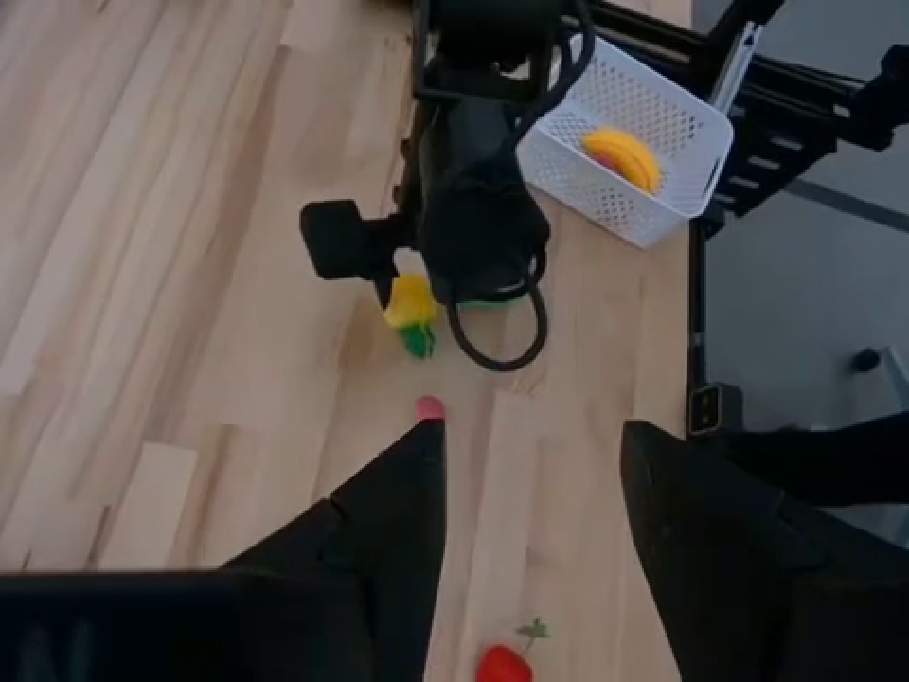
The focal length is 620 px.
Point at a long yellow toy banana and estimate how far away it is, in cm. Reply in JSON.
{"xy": [612, 144], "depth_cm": 66.2}
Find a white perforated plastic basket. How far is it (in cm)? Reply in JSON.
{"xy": [623, 97], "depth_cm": 67.0}
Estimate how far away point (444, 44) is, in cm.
33.7
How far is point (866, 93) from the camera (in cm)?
77.6
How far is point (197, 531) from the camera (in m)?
0.466
